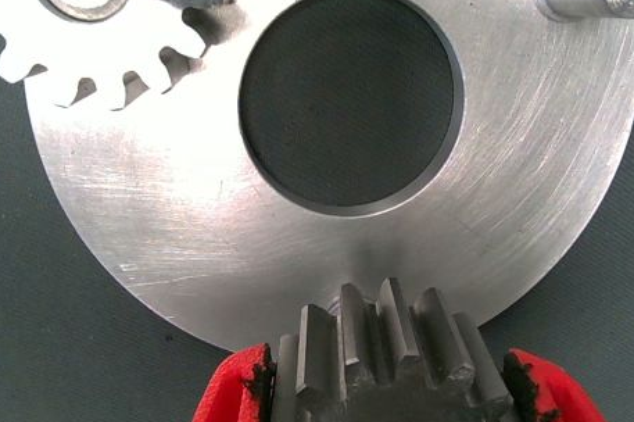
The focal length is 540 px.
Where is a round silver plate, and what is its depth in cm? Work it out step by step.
Pixel: (161, 186)
Edge pixels: (33, 124), (630, 124)
Apparent size = 630 - 33 = 597 px
Actual size ~ 13.7 cm
Depth = focal length * actual size / apparent size = 540 * 13.7 / 597 = 12.4 cm
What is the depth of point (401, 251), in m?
0.137
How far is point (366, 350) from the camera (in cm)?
8.5
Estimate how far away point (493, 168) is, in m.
0.131
